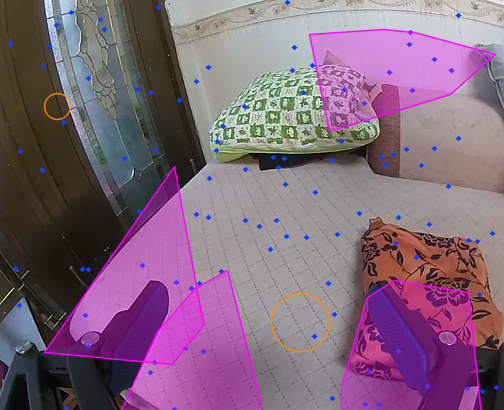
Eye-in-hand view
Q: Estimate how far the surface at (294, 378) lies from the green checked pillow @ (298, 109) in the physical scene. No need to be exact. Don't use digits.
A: Sixty centimetres
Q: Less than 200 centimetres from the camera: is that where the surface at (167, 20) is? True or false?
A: True
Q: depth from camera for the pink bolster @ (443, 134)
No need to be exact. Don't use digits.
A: Fifty-nine centimetres
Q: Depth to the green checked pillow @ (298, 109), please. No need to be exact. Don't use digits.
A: Sixty-five centimetres
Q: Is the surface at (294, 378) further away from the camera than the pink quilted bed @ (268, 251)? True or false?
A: False
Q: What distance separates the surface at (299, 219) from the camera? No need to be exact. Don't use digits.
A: Fifty-nine centimetres
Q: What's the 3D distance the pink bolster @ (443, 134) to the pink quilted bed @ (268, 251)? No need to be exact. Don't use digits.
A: Fifty-nine centimetres
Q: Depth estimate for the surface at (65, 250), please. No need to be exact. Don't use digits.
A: Seventy-seven centimetres
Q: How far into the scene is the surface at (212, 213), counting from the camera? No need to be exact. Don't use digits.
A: Sixty-seven centimetres
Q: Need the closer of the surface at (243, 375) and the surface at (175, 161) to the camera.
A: The surface at (243, 375)
